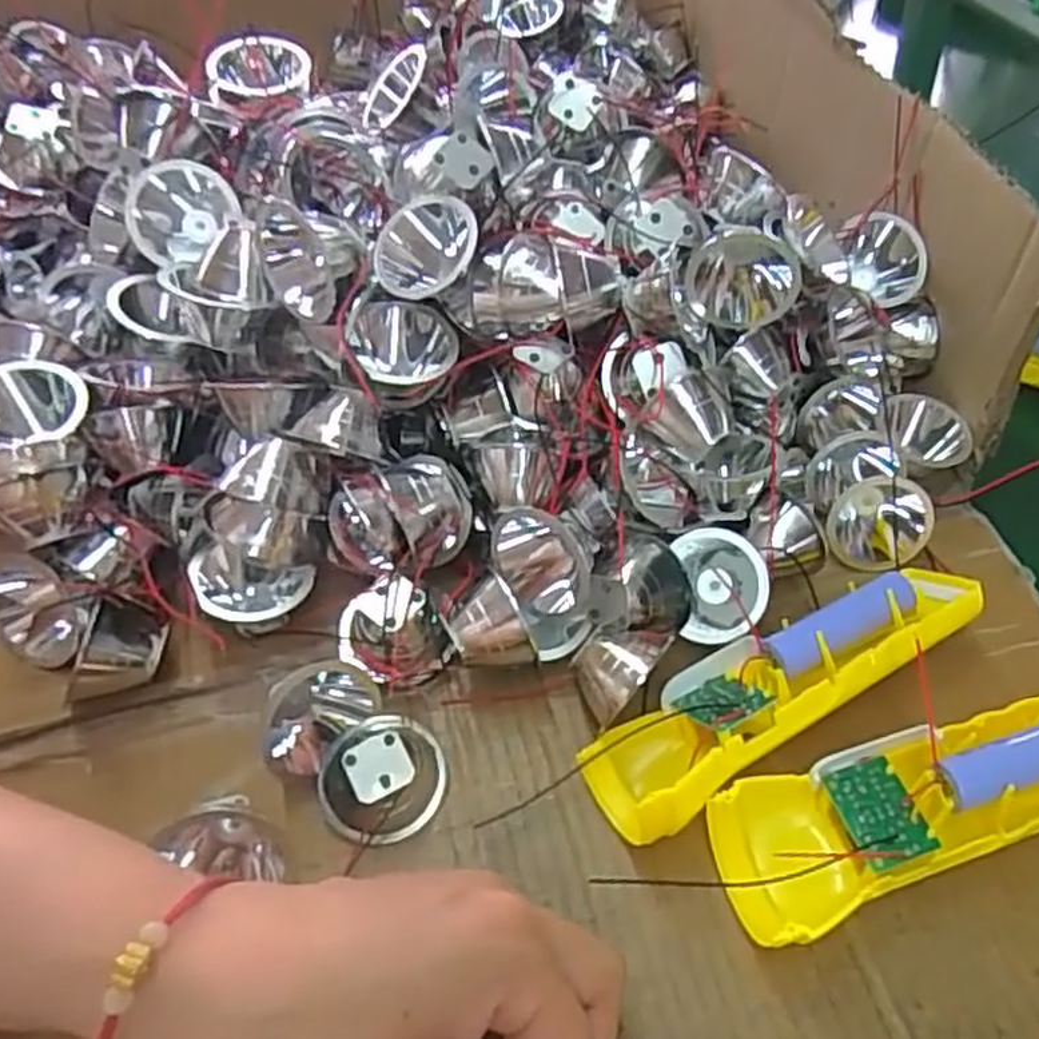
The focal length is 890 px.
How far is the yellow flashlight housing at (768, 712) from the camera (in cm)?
32.3
